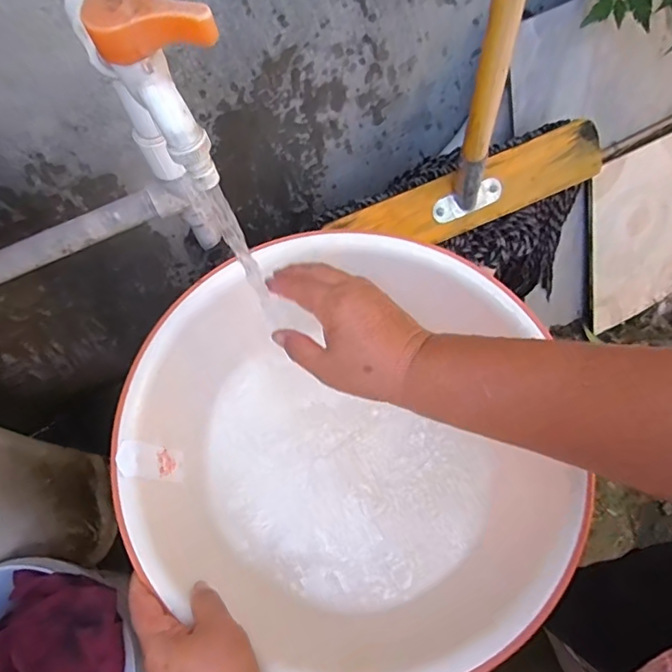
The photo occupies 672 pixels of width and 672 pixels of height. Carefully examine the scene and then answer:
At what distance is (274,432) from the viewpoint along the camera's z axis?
54.4cm

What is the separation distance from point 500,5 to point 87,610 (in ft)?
2.29

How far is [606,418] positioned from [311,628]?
0.35m

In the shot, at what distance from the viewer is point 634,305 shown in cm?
94.5

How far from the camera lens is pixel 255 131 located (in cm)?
62.3

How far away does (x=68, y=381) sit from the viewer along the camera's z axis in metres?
0.80

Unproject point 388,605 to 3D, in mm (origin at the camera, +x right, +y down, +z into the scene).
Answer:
(50, 256, 486)

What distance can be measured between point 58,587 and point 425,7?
2.502ft

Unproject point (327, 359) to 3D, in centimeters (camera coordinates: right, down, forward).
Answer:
(-0.6, 1.7, 37.5)

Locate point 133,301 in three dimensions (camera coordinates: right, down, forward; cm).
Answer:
(-28.7, -4.7, 73.7)

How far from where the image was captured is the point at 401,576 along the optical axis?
1.624 ft

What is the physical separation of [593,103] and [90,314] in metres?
0.74

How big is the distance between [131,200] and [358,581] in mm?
405

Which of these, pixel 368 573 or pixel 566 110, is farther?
pixel 566 110

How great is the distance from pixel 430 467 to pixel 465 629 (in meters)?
0.16

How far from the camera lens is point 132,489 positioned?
0.40m

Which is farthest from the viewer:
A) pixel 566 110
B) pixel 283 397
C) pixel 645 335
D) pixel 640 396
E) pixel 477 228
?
pixel 645 335

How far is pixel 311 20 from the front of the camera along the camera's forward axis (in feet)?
1.81

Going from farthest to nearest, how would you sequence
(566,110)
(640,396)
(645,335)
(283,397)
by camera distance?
(645,335), (566,110), (283,397), (640,396)

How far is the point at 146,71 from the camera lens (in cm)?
26.5

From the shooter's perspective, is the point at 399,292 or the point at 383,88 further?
the point at 383,88

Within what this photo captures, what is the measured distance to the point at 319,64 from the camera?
596 millimetres
